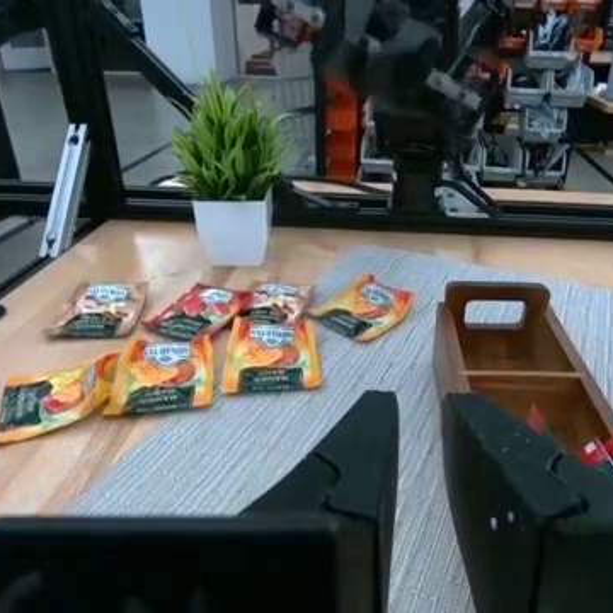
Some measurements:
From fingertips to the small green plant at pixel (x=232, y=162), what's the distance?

16.7 in.

